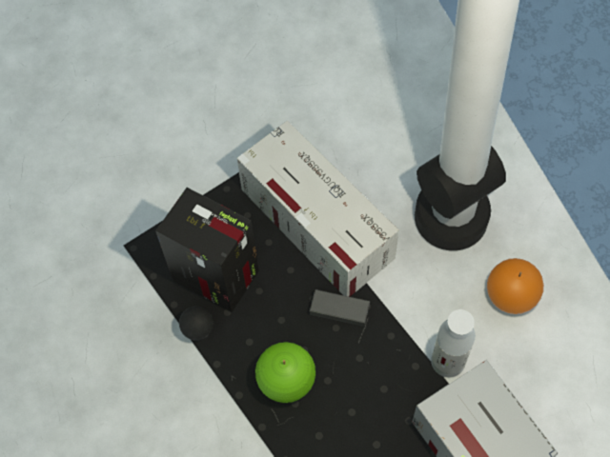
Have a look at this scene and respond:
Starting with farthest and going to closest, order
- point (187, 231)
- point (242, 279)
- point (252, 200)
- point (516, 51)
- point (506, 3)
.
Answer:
point (516, 51), point (252, 200), point (242, 279), point (187, 231), point (506, 3)

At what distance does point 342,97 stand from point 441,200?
28.1cm

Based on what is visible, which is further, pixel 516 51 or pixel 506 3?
pixel 516 51

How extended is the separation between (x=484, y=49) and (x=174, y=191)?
1.792ft

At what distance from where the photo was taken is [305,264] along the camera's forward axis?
1362mm

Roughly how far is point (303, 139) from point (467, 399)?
0.39 m

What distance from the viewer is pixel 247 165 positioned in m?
1.33

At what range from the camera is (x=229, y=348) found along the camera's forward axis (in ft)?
4.31

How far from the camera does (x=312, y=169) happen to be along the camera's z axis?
4.334 feet

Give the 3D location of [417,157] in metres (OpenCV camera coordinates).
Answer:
(0.155, -0.097, 1.430)

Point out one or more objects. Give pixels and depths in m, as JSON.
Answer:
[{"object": "box", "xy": [317, 208], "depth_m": 1.297}, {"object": "block", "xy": [339, 307], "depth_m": 1.318}]

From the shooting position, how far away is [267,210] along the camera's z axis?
1375mm

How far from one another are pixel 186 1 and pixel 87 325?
521 mm

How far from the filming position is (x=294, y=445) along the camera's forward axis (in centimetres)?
125.9

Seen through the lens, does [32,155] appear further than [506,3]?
Yes

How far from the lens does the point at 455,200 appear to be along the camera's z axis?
1243 mm

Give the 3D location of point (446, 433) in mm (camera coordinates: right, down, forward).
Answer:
(161, 233, 1187)

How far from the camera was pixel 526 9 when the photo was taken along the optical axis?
2.54 meters
